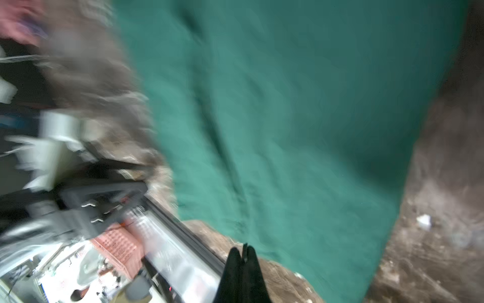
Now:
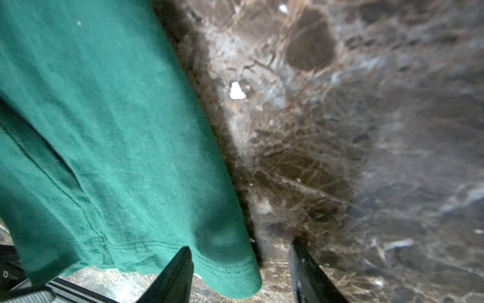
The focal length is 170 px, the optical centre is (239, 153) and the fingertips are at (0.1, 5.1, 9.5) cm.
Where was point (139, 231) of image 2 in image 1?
[273, 236]
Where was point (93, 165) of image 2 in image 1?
[265, 194]
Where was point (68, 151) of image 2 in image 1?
[251, 178]
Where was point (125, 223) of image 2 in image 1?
[265, 228]
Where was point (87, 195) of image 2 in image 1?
[247, 202]
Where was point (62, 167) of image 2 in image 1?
[237, 181]
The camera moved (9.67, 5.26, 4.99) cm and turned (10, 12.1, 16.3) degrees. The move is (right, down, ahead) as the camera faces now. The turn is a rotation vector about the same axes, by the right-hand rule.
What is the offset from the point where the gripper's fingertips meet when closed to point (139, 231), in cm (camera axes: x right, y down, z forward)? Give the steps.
In image 1: (273, 236)
Lens distortion: small
With the camera's turn undone = (273, 236) rotated by (-10, -12.1, -16.3) degrees = (266, 263)
Disparity in x = 266 - 139 = 127 px
Pixels from centre = 266 - 239 = 27 px
Depth = (focal length × move right - pixels from centre × move ahead) / disparity = (170 × 9.67 - 27 × 4.99) / 127 = (1643.9 - 134.73) / 127 = 1509.17 / 127 = 11.9 cm
Right of the camera ≈ -7.1 cm
Down from the camera ≈ 5.1 cm
From the fingertips = (right, down, depth) - fingertips = (-7.1, 5.1, 11.9) - (0.1, 5.1, 9.5) = (-7.2, 0.0, 2.4) cm
Would the fingertips close on that exact spot? no
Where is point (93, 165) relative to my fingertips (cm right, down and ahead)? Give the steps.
In image 1: (265, 194)
Lens distortion: small
With the camera's turn undone = (265, 194) rotated by (-10, -12.1, -16.3) degrees = (245, 221)
Disparity in x = 245 - 93 = 152 px
Pixels from centre = 245 - 239 = 6 px
Depth = (focal length × move right - pixels from centre × move ahead) / disparity = (170 × 9.67 - 6 × 4.99) / 152 = (1643.9 - 29.94) / 152 = 1613.96 / 152 = 10.6 cm
Right of the camera = (x - centre x) × depth / focal length = (93 - 239) × 10.6 / 170 = -9.1 cm
Down from the camera = (y - centre y) × depth / focal length = (165 - 153) × 10.6 / 170 = 0.7 cm
From the fingertips = (right, down, depth) - fingertips = (-9.1, 0.7, 10.6) - (0.1, 5.1, 9.5) = (-9.2, -4.4, 1.1) cm
Would the fingertips close on that exact spot? no
